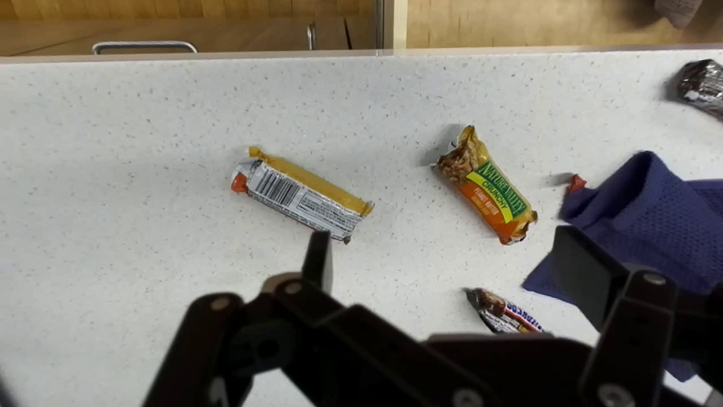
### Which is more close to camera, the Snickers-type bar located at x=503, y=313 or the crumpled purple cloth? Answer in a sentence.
The crumpled purple cloth is closest.

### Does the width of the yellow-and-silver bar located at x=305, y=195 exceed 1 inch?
Yes

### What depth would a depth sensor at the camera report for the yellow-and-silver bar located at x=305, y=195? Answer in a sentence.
Its depth is about 14 inches.

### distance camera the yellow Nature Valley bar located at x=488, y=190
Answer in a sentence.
Its depth is about 14 inches.

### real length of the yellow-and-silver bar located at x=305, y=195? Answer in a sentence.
I make the yellow-and-silver bar located at x=305, y=195 about 5 inches.

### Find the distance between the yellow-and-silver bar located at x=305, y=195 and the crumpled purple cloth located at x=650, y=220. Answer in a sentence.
I'd say 12 inches.

